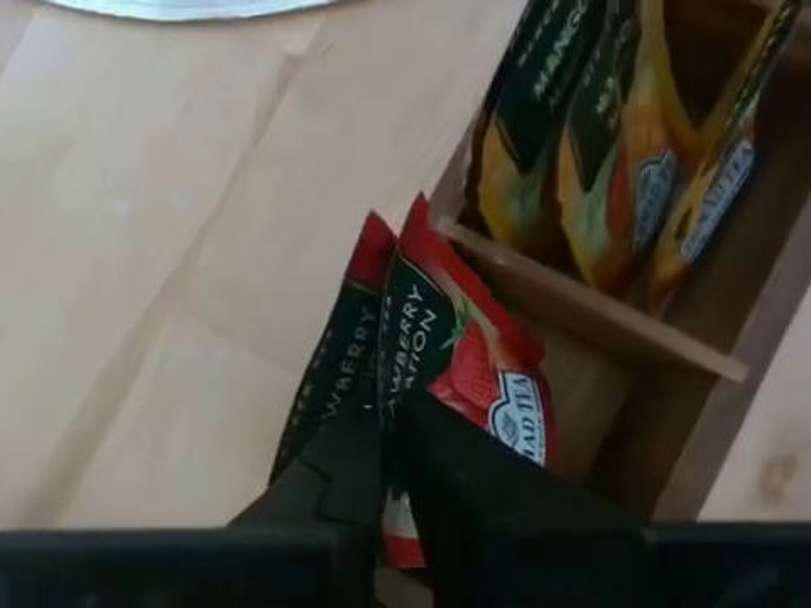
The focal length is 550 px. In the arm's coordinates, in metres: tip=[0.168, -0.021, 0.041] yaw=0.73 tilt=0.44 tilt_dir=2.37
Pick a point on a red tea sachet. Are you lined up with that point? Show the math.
Red tea sachet: pixel (475, 365)
Going straight down, the gripper lands at: (375, 392)
Offset right in the image ~ 0.019 m
Offset up in the image ~ 0.007 m
Image right, in the arm's axes = (cos(yaw), sin(yaw)) = (cos(0.73), sin(0.73)) = (0.745, 0.667)
Image up, in the arm's axes = (-sin(yaw), cos(yaw)) = (-0.667, 0.745)
Move = offset right * image right + offset up * image up = 0.019 * (0.745, 0.667) + 0.007 * (-0.667, 0.745) = (0.009, 0.018) m
New position = tip + move = (0.168, -0.021) + (0.009, 0.018) = (0.177, -0.003) m
Distance to move = sqrt(0.009**2 + 0.018**2) = 0.02012 m
Lined up (within 0.02 m)? 0.02012 >= 0.02, so no
